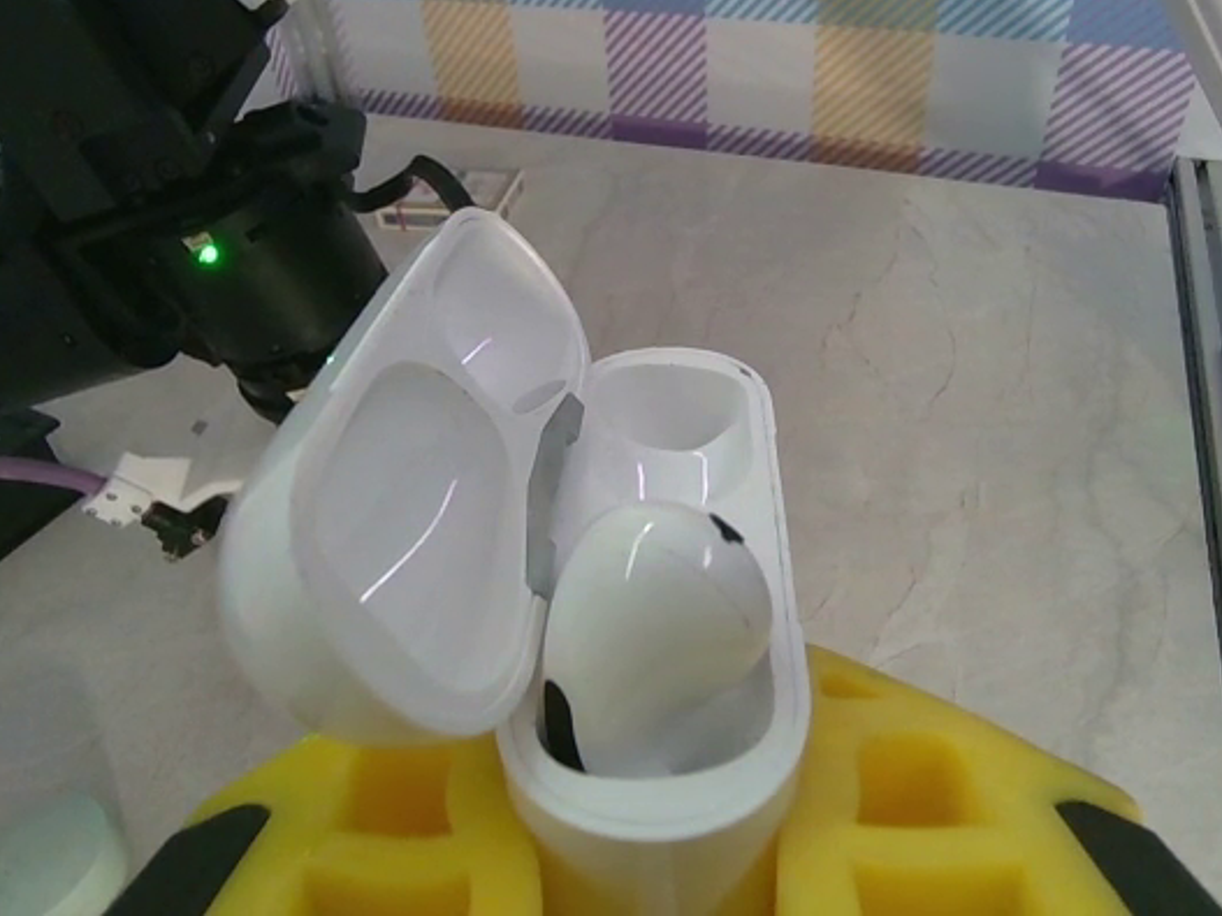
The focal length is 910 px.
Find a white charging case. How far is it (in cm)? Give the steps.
Location: (404, 522)
Opposite edges: (297, 408), (807, 715)
Apparent span = √((807 − 297)² + (715 − 408)²) = 595 px
Real span ≈ 3.8 cm
Distance from the camera = focal length × real span ÷ apparent span = 910 × 3.8 ÷ 595 = 5.8 cm
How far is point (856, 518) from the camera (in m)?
0.399
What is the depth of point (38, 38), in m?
0.183
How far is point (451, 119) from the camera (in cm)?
86.2
